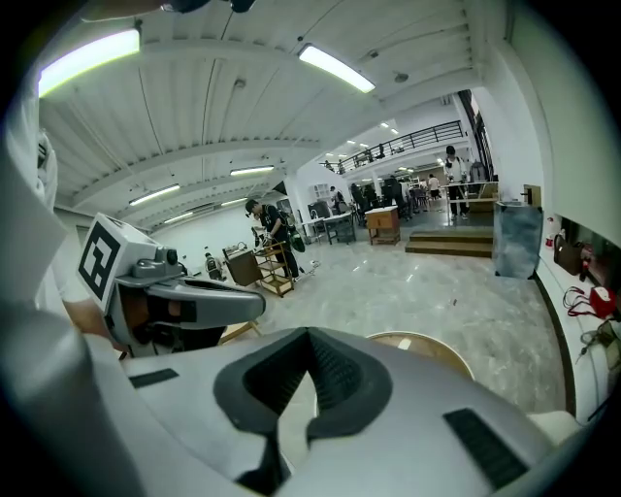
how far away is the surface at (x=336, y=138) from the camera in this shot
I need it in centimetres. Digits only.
323.7
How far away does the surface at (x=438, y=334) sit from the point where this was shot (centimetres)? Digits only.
83.7
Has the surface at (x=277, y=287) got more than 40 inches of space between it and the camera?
Yes.
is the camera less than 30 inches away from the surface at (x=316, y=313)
No.
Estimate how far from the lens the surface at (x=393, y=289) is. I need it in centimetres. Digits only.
155.1
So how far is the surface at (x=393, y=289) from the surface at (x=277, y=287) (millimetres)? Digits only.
1522
